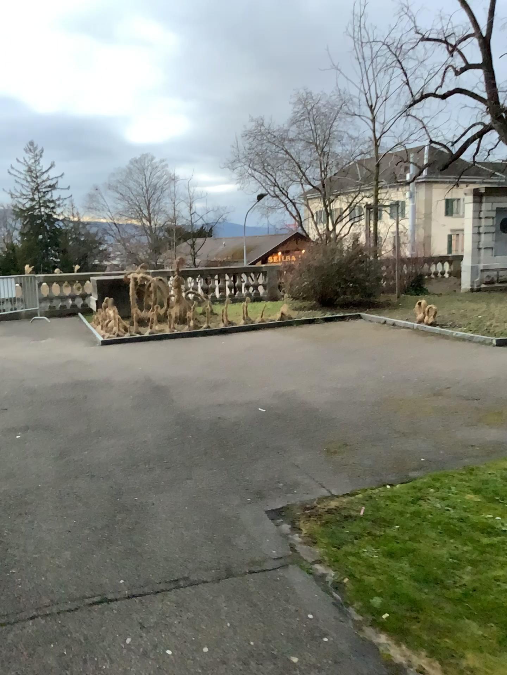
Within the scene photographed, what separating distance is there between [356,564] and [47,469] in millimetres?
2221

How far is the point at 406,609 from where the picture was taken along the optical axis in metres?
2.27

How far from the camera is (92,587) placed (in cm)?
249

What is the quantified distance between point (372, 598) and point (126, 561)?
115 cm

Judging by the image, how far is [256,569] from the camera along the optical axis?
2613mm

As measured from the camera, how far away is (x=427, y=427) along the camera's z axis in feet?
14.5

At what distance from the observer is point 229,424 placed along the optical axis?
4676 millimetres

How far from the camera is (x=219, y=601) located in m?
2.39

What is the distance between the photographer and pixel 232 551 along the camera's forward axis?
2.77 m

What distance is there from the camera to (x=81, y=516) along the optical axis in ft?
10.3

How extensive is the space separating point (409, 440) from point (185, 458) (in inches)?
65.3

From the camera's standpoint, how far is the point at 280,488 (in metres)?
3.47

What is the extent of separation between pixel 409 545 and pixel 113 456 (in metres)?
2.17

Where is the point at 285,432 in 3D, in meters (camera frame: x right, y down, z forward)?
(0.26, 0.81, 4.45)

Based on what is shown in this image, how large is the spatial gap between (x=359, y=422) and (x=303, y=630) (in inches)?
101

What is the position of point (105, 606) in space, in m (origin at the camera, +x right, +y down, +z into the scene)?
(-0.62, 1.16, 2.36)

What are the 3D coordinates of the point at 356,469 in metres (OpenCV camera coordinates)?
(0.69, 0.92, 3.71)
